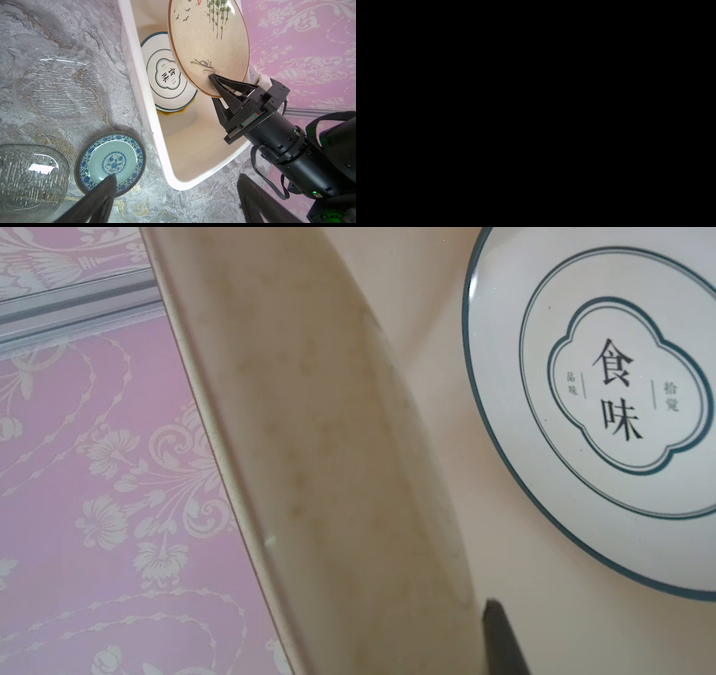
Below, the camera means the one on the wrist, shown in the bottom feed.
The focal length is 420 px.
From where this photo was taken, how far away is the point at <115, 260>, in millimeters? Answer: 480 millimeters
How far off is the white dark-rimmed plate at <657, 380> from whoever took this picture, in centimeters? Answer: 14.5 centimeters
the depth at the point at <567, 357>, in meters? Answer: 0.180 meters
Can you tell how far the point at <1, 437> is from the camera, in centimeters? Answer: 49.9 centimeters
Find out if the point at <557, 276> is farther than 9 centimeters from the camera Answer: yes
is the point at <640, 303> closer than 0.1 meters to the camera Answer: no
